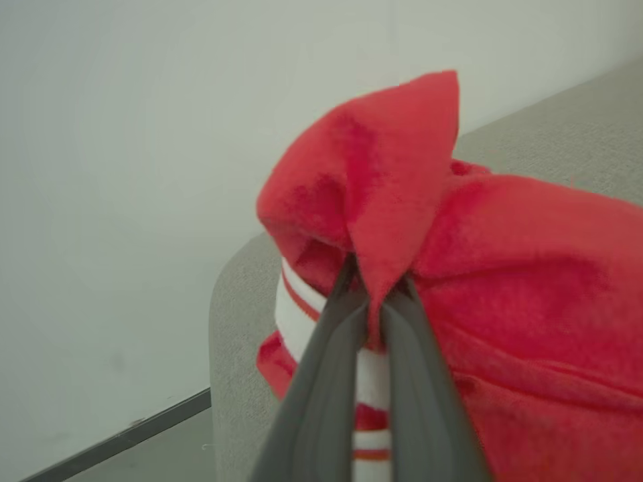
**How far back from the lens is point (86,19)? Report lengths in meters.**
about 0.265 m

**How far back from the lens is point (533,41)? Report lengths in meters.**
about 0.350 m

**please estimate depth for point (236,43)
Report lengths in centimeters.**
about 29.7 cm

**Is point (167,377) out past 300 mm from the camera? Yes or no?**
yes

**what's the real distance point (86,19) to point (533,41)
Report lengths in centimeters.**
about 43.8 cm

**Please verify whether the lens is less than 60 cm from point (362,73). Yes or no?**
yes

